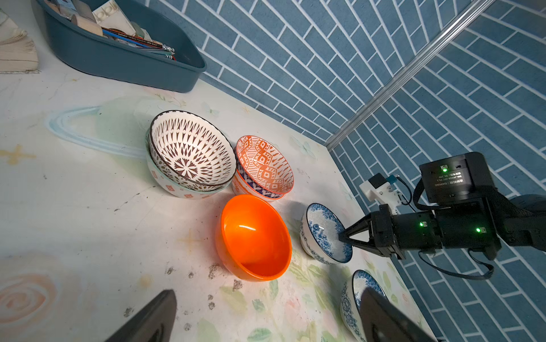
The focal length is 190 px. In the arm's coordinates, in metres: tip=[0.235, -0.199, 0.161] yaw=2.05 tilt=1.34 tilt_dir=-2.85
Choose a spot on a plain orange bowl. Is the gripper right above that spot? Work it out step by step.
Plain orange bowl: at (253, 236)
Spot straight below the gripper: (165, 341)
Offset right in the picture ~ 0.079 m
Offset up in the picture ~ 0.124 m
Picture right, in the arm's axes = (cos(yaw), sin(yaw)) = (cos(2.05), sin(2.05)) = (-0.461, 0.887)
Picture up, in the arm's axes = (-sin(yaw), cos(yaw)) = (-0.887, -0.461)
Move = offset right * picture right + offset up * picture up = 0.079 * (-0.461, 0.887) + 0.124 * (-0.887, -0.461) = (-0.146, 0.013) m
Goal = tip + move = (0.235, -0.199) + (-0.146, 0.013) = (0.089, -0.186) m
Distance to move = sqrt((-0.146)**2 + 0.013**2) = 0.147 m
Lined up (within 0.02 m)? 0.147 >= 0.02, so no
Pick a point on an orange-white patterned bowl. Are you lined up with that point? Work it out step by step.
Orange-white patterned bowl: at (262, 163)
Spot straight below the gripper: (165, 341)
Offset right in the picture ~ 0.073 m
Offset up in the picture ~ 0.260 m
Picture right, in the arm's axes = (cos(yaw), sin(yaw)) = (cos(2.05), sin(2.05)) = (-0.461, 0.887)
Picture up, in the arm's axes = (-sin(yaw), cos(yaw)) = (-0.887, -0.461)
Move = offset right * picture right + offset up * picture up = 0.073 * (-0.461, 0.887) + 0.260 * (-0.887, -0.461) = (-0.264, -0.055) m
Goal = tip + move = (0.235, -0.199) + (-0.264, -0.055) = (-0.029, -0.254) m
Distance to move = sqrt((-0.264)**2 + (-0.055)**2) = 0.270 m
Lined up (within 0.02 m)? 0.270 >= 0.02, so no
